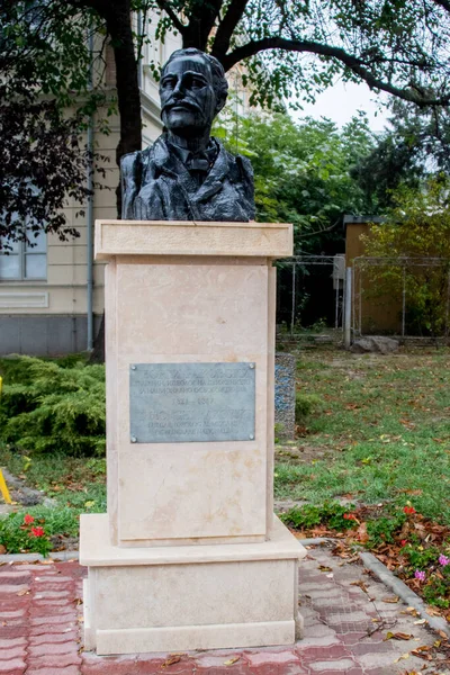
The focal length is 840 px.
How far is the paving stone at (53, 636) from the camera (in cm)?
404.3
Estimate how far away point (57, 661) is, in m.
3.81
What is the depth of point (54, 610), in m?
4.39
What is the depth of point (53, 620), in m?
4.29
